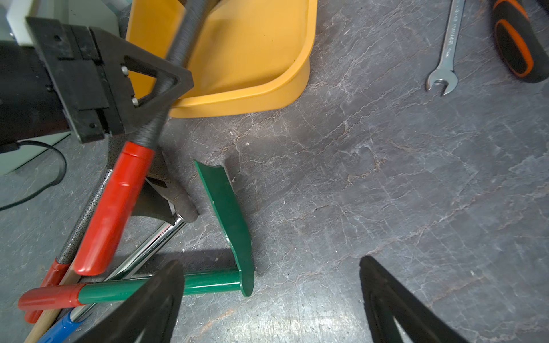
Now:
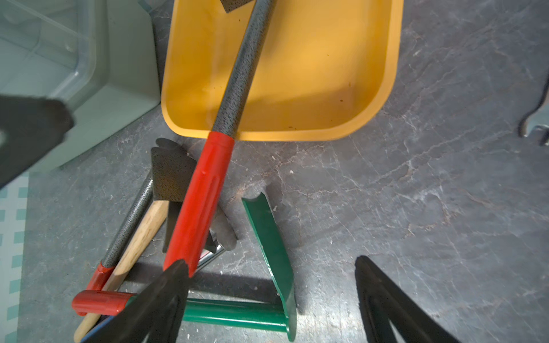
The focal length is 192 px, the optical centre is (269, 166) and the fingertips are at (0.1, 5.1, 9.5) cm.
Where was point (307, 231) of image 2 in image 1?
[262, 195]
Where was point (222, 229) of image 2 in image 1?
[184, 206]
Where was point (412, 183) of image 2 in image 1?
[348, 139]
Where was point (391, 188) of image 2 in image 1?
[331, 146]
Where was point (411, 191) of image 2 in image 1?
[348, 147]
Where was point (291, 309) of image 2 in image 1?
[248, 270]
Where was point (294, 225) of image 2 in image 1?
[251, 192]
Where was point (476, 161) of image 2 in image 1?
[396, 115]
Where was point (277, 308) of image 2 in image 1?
[234, 269]
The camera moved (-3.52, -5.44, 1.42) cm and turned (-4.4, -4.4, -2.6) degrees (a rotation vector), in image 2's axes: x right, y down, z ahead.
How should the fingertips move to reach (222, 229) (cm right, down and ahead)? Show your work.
In image 1: (184, 206)
Lens distortion: small
Without the rotation = (184, 206) rotated by (4.4, 4.4, 2.6) degrees = (201, 186)
Shift in y = 186 - 229 = -43 px
Pixels from centre = 186 - 166 = 20 px
Depth = (focal length * move down - pixels from centre * move ahead) / shift = (192 * (-5.44) - 20 * 1.42) / (-43) = (-1044.48 - 28.4) / (-43) = -1072.88 / (-43) = 25.0 cm
Right of the camera ≈ -6.1 cm
Down from the camera ≈ 7.6 cm
From the fingertips = (right, down, depth) - fingertips = (-6.1, 7.6, 25.0) - (0.1, 5.1, 9.5) = (-6.2, 2.5, 15.5) cm
Is that point where the fingertips would close? no
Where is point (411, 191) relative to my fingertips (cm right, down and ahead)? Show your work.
In image 1: (348, 147)
Lens distortion: small
Without the rotation = (348, 147) rotated by (4.4, 4.4, 2.6) degrees = (368, 135)
Shift in y = 135 - 191 = -56 px
Pixels from centre = 135 - 166 = -31 px
Depth = (focal length * move down - pixels from centre * move ahead) / shift = (192 * (-5.44) - (-31) * 1.42) / (-56) = (-1044.48 - (-44.02)) / (-56) = -1000.46 / (-56) = 17.9 cm
Right of the camera = (x - centre x) * depth / focal length = (411 - 269) * 17.9 / 192 = 13.2 cm
Down from the camera = (y - centre y) * depth / focal length = (191 - 166) * 17.9 / 192 = 2.3 cm
From the fingertips = (right, down, depth) - fingertips = (13.2, 2.3, 17.9) - (0.1, 5.1, 9.5) = (13.1, -2.8, 8.4) cm
Is that point where the fingertips would close? no
